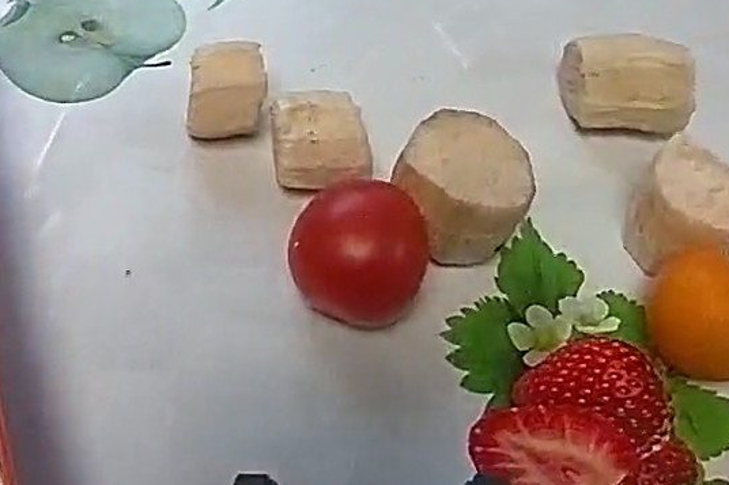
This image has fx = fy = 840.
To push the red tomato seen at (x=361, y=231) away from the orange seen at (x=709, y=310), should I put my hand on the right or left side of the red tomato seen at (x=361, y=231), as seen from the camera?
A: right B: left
A
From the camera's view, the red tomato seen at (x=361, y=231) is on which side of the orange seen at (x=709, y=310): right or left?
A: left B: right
A
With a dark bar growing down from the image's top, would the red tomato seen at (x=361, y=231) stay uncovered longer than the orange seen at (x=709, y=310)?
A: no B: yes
A
